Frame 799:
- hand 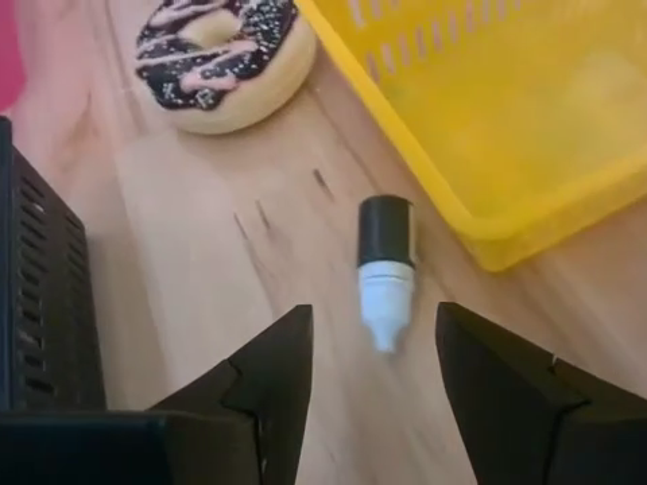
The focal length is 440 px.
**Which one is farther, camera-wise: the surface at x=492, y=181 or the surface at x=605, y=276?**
The surface at x=492, y=181 is further away.

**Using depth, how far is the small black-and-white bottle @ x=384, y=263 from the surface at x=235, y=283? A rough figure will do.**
Straight line: 61 millimetres.

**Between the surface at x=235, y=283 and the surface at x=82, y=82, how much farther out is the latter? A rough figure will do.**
My estimate is 89 millimetres.

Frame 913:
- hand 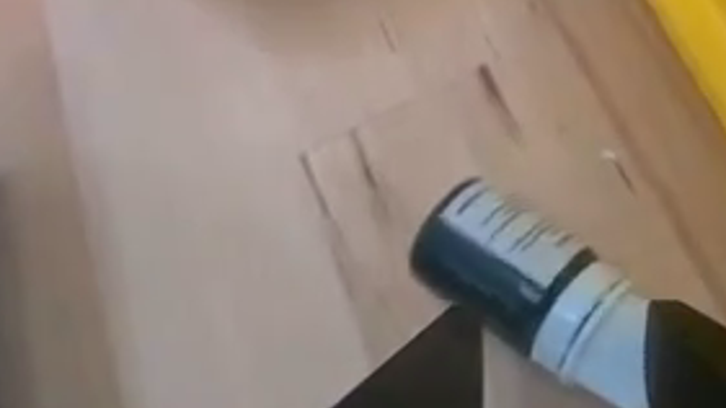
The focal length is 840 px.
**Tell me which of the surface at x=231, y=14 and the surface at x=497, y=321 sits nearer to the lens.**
That's the surface at x=497, y=321.

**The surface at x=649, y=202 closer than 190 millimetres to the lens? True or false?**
True

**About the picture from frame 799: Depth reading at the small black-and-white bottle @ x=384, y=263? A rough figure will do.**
Roughly 132 millimetres.

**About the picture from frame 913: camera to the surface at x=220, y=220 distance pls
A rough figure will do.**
That's 161 millimetres.

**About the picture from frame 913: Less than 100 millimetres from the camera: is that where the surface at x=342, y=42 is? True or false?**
False

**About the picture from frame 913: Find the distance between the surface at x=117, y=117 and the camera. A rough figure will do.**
Looks like 180 millimetres.

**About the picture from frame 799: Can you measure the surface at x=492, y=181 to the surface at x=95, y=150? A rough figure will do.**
Approximately 190 millimetres.

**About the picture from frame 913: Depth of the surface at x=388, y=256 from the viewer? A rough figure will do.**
Roughly 145 millimetres from the viewpoint.

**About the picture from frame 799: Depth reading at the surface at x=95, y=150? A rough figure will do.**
It's about 223 millimetres away.

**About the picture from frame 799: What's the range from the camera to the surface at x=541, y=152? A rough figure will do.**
Estimated at 150 millimetres.

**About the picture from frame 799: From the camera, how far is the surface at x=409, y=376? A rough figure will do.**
131 millimetres or so.

